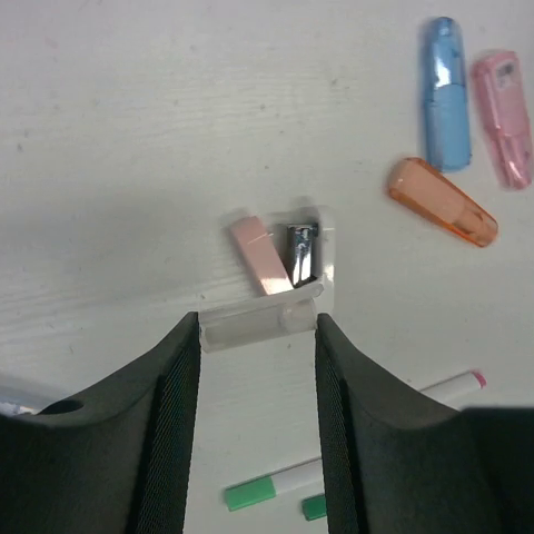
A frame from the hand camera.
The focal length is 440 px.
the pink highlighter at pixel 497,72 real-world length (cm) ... 8.4
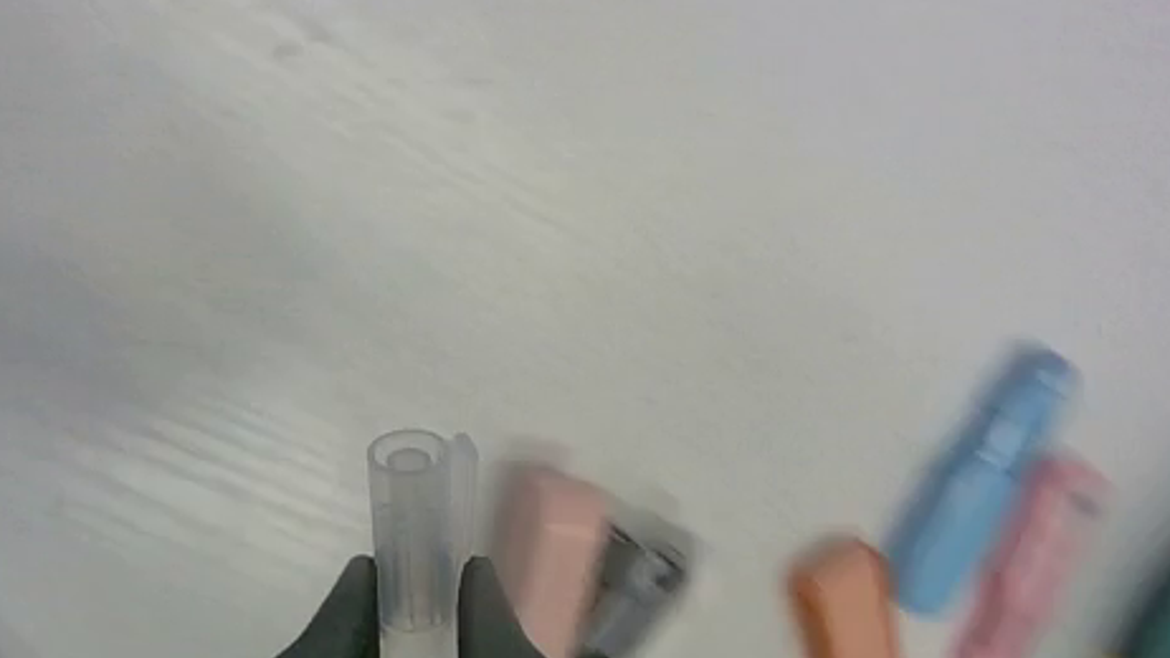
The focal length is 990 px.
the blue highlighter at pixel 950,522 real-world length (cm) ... 8.5
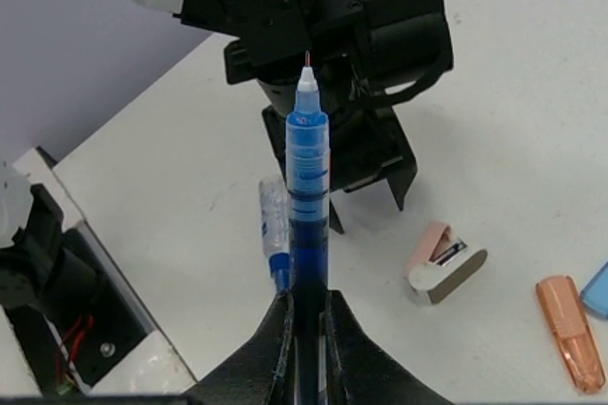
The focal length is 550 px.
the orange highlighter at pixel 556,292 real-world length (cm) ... 8.5
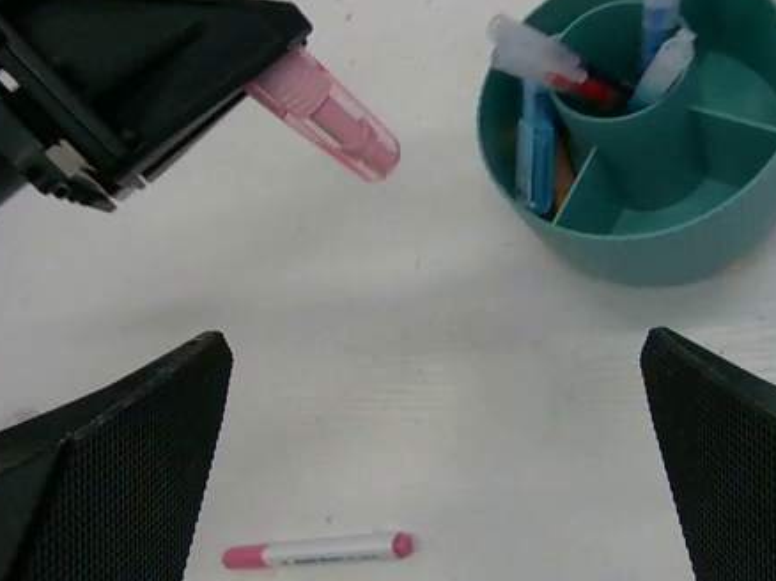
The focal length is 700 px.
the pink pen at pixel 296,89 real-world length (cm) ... 6.1
